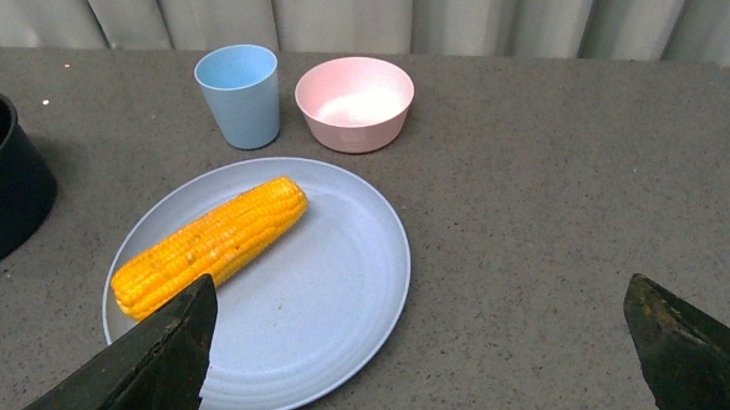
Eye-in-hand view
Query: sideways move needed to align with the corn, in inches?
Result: left by 4.8
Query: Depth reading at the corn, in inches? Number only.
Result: 14.2
